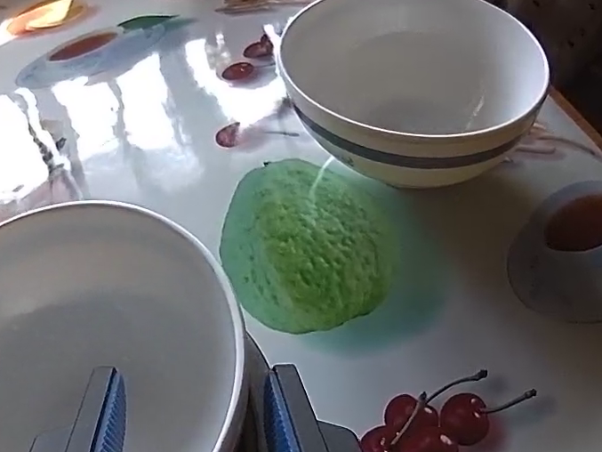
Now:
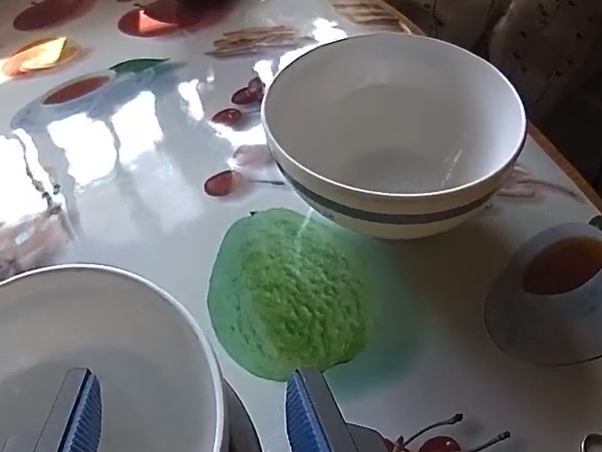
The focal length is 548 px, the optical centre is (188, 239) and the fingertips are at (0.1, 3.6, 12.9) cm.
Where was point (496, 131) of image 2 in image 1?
[518, 78]
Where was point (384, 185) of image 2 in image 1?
[406, 126]
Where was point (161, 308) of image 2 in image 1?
[176, 250]
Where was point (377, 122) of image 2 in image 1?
[395, 70]
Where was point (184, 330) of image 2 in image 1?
[203, 272]
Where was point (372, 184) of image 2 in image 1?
[394, 125]
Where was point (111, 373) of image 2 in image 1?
[123, 318]
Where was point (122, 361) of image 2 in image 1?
[133, 305]
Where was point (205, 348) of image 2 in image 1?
[219, 288]
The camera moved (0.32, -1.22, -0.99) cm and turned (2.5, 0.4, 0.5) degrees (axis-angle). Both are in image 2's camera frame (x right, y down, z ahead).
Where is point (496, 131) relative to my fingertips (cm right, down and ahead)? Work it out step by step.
Match in image 1: (518, 78)
Lens distortion: too large to triangulate
Estimated depth ~ 19.9 cm
Right of the camera ~ 12.8 cm
Down from the camera ~ -4.5 cm
From the fingertips = (right, down, depth) - fingertips = (12.8, -4.5, 19.9) - (0.1, 3.6, 12.9) = (12.7, -8.1, 7.0) cm
Between the fingers? no
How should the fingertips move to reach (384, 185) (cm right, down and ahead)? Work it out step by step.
Match in image 1: (406, 126)
Lens distortion: too large to triangulate
Estimated depth ~ 24.2 cm
Right of the camera ~ 9.1 cm
Down from the camera ~ -2.5 cm
From the fingertips = (right, down, depth) - fingertips = (9.1, -2.5, 24.2) - (0.1, 3.6, 12.9) = (9.0, -6.1, 11.3) cm
Between the fingers? no
